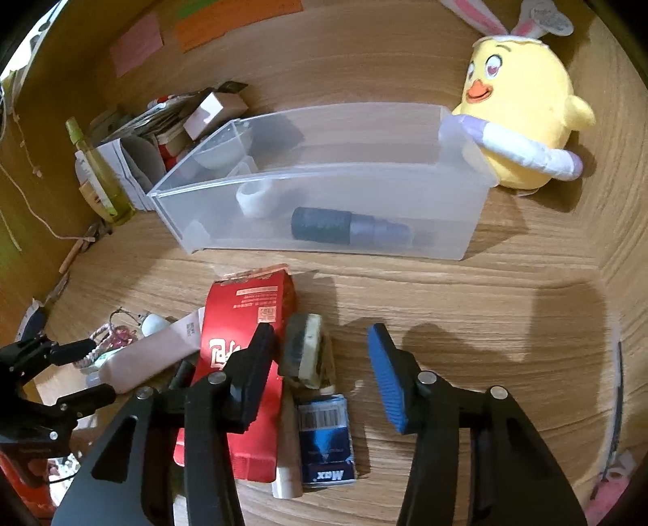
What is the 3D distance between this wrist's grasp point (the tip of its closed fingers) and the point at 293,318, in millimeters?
21

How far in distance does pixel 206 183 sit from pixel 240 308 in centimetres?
9.1

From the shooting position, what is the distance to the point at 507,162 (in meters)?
0.155

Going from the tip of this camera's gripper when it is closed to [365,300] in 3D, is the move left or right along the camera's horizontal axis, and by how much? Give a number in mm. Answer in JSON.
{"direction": "right", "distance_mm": 30}

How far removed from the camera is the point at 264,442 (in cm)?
8.8

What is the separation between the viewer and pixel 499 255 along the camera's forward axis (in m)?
0.163

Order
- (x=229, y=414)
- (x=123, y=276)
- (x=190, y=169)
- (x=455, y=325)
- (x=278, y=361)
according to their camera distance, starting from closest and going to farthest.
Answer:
(x=229, y=414), (x=278, y=361), (x=455, y=325), (x=190, y=169), (x=123, y=276)

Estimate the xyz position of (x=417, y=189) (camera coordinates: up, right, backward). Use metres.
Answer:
(0.045, 0.055, -0.128)

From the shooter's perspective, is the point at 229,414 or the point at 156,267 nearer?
the point at 229,414

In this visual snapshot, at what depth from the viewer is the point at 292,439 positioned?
0.104m

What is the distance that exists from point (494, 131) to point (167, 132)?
0.389 meters

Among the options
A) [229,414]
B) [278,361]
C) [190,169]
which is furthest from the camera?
[190,169]

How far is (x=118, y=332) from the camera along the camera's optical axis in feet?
0.585

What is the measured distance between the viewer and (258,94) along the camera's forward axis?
0.303 m

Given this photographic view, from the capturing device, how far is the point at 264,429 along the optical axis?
0.304ft

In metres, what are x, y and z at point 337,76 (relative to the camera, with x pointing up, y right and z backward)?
(0.262, 0.025, -0.267)

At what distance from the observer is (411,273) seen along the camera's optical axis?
17.0cm

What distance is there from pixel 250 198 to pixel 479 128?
0.633ft

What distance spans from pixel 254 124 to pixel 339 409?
0.995 feet

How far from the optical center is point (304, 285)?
181 mm

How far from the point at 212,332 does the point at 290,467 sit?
89mm

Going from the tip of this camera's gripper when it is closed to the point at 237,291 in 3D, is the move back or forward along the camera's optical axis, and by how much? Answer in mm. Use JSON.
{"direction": "forward", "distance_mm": 22}

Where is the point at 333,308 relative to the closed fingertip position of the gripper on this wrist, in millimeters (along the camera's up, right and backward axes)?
(10, 9, -35)

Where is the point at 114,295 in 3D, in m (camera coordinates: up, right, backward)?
(-0.031, -0.237, -0.217)

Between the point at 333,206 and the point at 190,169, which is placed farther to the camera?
the point at 190,169

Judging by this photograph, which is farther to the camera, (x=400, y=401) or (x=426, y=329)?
(x=426, y=329)

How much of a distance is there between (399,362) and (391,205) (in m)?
0.096
